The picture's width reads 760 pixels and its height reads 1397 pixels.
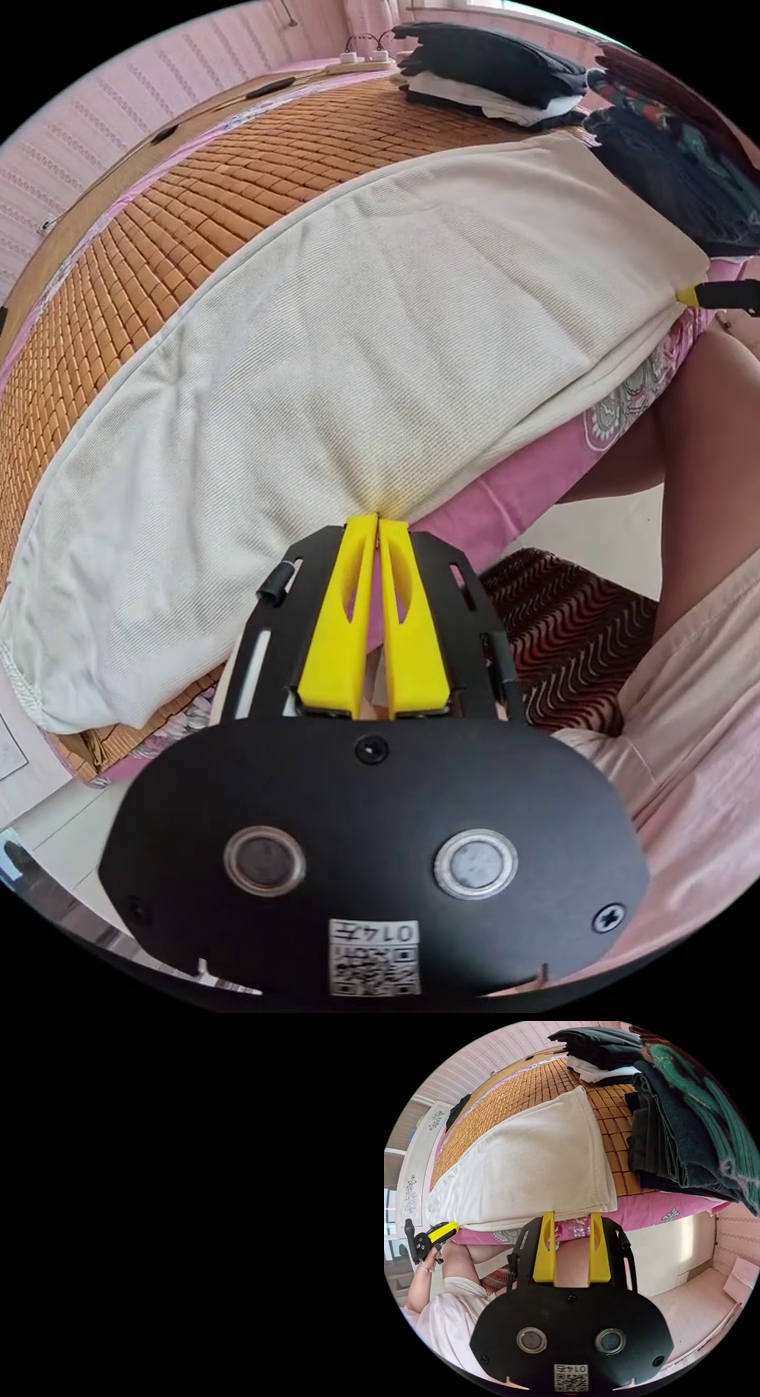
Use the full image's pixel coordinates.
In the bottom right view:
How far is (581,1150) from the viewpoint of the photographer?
0.170 metres

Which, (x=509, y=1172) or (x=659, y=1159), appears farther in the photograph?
(x=509, y=1172)

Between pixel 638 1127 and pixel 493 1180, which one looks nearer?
pixel 638 1127

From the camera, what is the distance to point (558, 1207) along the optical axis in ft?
0.608

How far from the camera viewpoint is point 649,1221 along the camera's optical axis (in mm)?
206

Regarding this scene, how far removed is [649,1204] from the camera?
0.184 meters

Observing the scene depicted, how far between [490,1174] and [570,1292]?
0.315 metres

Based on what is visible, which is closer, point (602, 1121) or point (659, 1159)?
point (659, 1159)

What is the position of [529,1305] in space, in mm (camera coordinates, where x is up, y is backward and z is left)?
(-46, -40, 21)

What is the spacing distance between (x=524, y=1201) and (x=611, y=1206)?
0.161 m

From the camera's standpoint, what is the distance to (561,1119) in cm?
17.9

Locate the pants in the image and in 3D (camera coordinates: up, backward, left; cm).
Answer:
(532,1165), at (9.5, -19.8, 8.0)

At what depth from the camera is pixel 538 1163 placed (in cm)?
19.5

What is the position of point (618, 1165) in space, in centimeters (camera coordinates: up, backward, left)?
(9.3, -18.6, -8.7)

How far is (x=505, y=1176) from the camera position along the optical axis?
21.5 centimetres

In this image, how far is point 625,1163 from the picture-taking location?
183 mm

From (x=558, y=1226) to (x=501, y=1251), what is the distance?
0.834 meters

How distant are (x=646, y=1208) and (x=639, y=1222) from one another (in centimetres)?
3.4

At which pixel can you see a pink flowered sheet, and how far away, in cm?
[658, 1205], 18.2 cm
